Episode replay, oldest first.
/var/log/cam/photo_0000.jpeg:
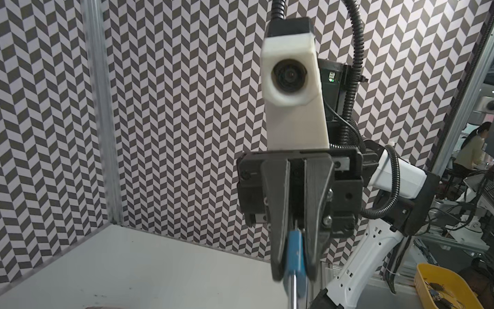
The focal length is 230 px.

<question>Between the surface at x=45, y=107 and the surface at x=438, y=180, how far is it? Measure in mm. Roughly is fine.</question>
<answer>roughly 908 mm</answer>
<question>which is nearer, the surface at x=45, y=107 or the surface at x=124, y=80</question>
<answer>the surface at x=45, y=107</answer>
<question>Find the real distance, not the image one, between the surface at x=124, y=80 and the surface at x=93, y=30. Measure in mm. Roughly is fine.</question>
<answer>roughly 120 mm</answer>
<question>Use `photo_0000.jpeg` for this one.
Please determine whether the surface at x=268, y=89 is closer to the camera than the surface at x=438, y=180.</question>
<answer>yes</answer>
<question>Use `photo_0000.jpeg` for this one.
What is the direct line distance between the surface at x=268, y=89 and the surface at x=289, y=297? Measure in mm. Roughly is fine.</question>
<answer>roughly 113 mm</answer>
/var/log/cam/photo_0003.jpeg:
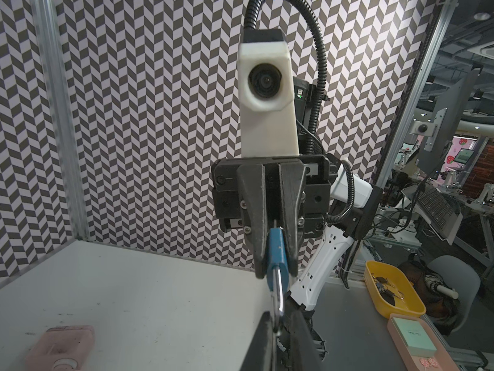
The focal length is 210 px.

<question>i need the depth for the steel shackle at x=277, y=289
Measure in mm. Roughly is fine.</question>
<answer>roughly 90 mm</answer>
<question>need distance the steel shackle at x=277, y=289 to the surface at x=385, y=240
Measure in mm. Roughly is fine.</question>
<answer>roughly 1261 mm</answer>
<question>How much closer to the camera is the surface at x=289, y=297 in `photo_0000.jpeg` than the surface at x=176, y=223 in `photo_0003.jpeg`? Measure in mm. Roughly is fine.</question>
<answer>725 mm</answer>
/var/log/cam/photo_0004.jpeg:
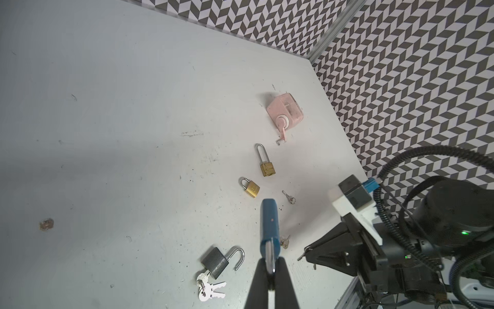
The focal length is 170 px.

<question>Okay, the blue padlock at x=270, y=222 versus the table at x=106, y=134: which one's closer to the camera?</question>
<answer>the blue padlock</answer>
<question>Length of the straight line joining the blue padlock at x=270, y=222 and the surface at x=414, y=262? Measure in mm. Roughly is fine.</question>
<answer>roughly 259 mm</answer>
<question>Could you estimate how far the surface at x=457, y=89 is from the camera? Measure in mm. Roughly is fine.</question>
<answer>roughly 503 mm</answer>
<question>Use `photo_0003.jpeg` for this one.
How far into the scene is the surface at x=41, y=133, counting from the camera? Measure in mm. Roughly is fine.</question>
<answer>roughly 694 mm</answer>
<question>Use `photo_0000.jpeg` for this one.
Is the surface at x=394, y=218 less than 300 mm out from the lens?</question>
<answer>no</answer>
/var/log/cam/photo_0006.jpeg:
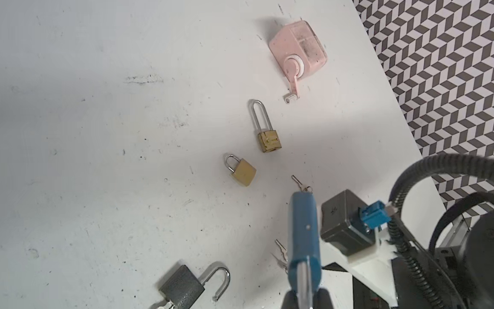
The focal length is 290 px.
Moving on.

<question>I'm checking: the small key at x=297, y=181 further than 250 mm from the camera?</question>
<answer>yes</answer>
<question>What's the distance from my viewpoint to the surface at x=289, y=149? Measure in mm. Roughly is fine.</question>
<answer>roughly 427 mm</answer>
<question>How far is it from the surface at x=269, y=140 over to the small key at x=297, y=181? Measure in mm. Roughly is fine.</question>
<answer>roughly 70 mm</answer>
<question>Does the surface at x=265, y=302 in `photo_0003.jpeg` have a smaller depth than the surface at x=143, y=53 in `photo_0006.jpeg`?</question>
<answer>no</answer>
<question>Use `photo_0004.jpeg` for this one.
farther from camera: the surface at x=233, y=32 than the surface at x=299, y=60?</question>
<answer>no</answer>
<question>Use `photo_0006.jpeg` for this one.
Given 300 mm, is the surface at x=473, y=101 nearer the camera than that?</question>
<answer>no</answer>
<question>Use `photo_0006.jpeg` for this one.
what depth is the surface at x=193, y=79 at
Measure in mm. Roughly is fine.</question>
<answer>roughly 380 mm</answer>
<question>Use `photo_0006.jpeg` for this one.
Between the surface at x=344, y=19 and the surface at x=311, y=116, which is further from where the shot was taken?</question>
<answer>the surface at x=344, y=19</answer>
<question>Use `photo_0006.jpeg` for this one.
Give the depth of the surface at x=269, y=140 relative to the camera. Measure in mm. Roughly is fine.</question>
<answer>roughly 398 mm</answer>
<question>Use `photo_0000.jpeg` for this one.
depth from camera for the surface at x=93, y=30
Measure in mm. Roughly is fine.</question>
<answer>roughly 761 mm</answer>
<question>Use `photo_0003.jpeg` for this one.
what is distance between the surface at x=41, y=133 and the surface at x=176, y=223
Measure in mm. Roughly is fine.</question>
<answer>roughly 424 mm</answer>
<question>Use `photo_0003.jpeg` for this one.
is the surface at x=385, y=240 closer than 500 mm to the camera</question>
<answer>no</answer>
